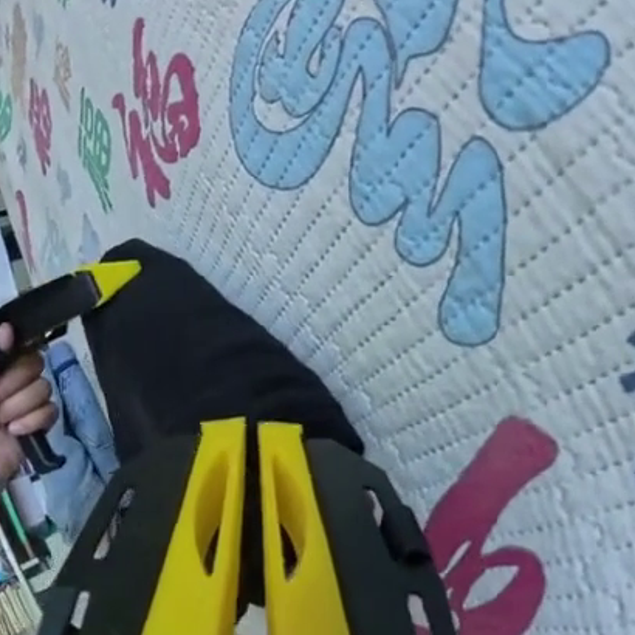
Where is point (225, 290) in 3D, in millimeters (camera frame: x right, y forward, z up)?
(-50, 239, 16)

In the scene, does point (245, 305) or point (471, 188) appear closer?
point (471, 188)

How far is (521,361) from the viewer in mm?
128

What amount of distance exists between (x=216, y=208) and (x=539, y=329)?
0.546 ft

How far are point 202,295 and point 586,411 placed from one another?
0.600ft

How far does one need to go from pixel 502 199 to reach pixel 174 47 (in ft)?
0.635

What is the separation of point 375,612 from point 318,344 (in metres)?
0.139

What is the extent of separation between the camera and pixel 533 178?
11.4 cm

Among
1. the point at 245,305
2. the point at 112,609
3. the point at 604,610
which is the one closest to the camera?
the point at 112,609

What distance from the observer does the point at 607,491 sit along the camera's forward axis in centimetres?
10.8

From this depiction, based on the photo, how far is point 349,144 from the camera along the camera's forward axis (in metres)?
0.156

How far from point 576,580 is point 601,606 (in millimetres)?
13

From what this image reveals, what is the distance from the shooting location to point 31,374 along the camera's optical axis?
248 millimetres

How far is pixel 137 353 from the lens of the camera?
0.690 ft

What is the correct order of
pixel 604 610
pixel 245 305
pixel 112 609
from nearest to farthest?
pixel 112 609
pixel 604 610
pixel 245 305

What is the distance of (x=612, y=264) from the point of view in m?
0.102

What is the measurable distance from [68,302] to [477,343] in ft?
0.722

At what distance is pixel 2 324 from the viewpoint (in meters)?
0.215

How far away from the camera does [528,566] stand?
127 millimetres

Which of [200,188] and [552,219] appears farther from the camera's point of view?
[200,188]

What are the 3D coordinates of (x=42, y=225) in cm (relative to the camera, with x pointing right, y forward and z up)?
(-38.5, 55.4, 15.4)

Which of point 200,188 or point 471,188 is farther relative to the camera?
point 200,188

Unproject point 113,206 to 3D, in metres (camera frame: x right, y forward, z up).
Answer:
(-0.161, 0.334, 0.098)
